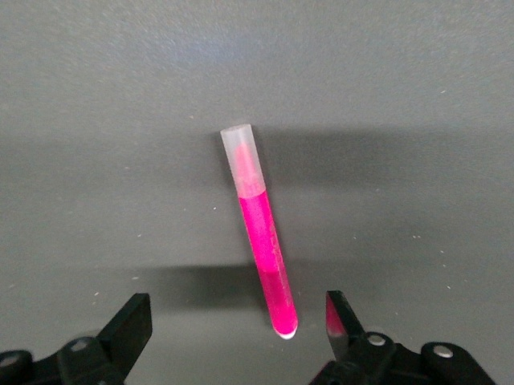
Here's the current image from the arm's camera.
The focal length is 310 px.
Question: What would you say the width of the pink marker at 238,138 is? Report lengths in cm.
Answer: 1.5 cm

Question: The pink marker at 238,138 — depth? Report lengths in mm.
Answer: 153 mm

